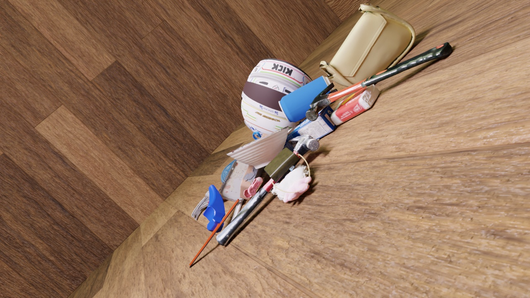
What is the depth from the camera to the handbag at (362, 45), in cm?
101.3
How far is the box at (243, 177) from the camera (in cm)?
109.1
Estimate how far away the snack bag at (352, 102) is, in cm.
93.3
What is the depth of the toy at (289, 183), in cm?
78.4
